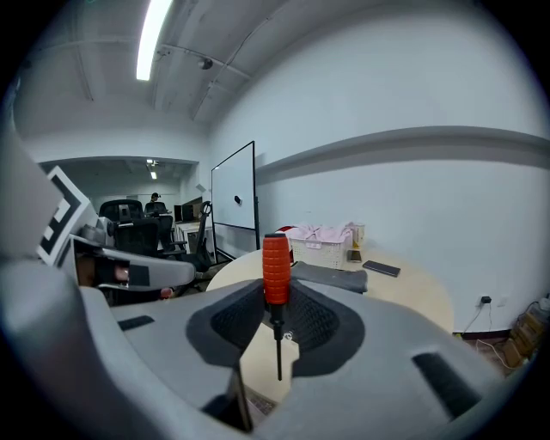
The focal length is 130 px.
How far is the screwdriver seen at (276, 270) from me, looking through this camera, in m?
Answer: 0.103
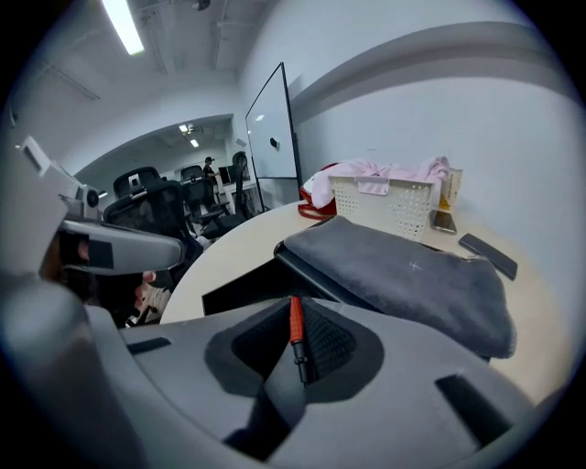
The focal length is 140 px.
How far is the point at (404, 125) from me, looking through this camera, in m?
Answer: 0.459
